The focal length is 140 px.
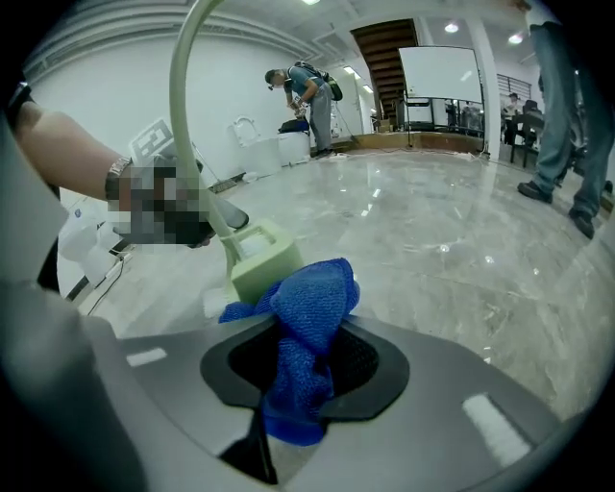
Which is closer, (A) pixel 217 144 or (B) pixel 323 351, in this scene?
(B) pixel 323 351

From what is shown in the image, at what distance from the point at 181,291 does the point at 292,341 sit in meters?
0.340

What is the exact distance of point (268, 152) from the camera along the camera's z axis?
55.29 inches

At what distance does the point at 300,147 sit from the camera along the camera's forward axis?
73.79 inches

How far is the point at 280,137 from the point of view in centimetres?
185.9

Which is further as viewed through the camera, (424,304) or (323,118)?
(323,118)

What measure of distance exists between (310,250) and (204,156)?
2.141 m

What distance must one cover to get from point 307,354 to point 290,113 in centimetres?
347.5

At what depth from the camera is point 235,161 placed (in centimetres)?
187.4

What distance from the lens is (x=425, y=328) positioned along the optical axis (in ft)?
0.402

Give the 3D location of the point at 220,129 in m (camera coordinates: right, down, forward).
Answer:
(-1.223, -1.533, 1.547)

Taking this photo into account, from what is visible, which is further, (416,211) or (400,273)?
(416,211)

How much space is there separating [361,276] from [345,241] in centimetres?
9.4

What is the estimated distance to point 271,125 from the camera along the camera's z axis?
2141mm

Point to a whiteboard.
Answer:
[438, 72]

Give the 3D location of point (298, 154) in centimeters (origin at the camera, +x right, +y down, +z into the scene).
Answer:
(-14.5, -123.0, 192.0)

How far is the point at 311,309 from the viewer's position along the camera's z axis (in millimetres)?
72

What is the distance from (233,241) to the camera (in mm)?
129
